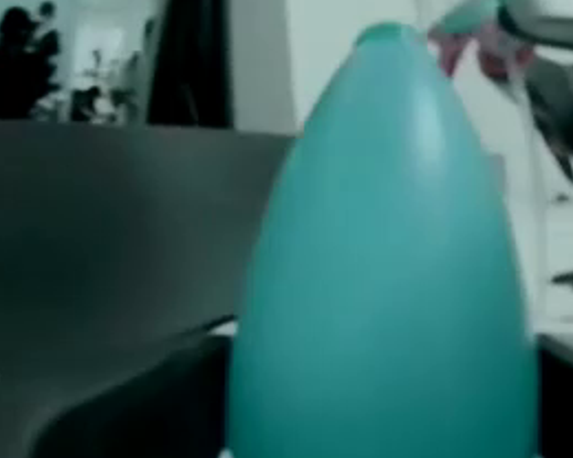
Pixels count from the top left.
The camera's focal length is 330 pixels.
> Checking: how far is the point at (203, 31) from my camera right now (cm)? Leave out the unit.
87.2
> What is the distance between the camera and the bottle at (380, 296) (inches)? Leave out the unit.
2.6
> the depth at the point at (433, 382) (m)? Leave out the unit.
0.062
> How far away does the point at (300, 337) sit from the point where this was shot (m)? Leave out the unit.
0.073
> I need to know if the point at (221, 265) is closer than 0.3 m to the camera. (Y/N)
N
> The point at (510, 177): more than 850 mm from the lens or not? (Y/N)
Y
